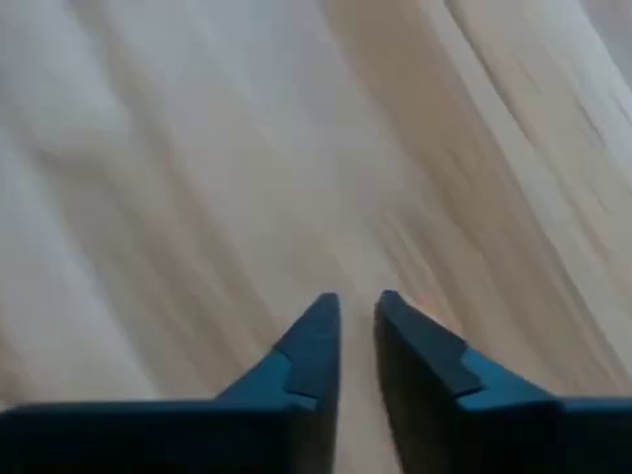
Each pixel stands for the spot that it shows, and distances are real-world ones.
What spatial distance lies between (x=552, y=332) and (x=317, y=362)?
13.7cm

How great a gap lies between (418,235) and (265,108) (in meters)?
0.079

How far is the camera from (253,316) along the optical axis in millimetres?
171

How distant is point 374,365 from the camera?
0.169 metres

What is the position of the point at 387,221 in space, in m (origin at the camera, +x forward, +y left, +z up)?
(0.169, -0.028, 0.006)

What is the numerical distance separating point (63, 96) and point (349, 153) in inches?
4.69

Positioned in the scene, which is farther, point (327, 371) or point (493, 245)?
point (493, 245)

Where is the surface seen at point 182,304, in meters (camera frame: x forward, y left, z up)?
(0.172, 0.053, -0.027)

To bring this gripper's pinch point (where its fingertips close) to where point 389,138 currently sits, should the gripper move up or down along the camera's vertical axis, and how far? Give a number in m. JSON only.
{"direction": "up", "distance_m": 0.057}

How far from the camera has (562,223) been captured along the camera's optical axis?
0.167 m

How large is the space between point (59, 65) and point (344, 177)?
125 millimetres

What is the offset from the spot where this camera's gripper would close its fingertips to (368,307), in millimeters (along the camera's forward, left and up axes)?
(60, -9, -9)

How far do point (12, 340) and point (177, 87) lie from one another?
0.123 m

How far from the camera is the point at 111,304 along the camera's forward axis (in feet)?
0.567

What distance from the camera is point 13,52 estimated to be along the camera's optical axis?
17.6cm

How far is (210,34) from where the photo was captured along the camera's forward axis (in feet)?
0.568

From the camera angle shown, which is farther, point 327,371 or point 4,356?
point 4,356

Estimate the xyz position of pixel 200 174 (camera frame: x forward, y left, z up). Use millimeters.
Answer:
(172, 46, 25)

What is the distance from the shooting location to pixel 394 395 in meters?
0.083

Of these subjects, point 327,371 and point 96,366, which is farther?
point 96,366

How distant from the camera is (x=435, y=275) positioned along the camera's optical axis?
0.552 ft

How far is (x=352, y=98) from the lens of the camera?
17.1 cm

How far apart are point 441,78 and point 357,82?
0.034 metres

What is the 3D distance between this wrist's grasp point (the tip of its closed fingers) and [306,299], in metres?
0.063

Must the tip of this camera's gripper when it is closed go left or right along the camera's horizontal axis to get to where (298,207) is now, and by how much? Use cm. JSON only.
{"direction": "left", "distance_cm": 1.9}
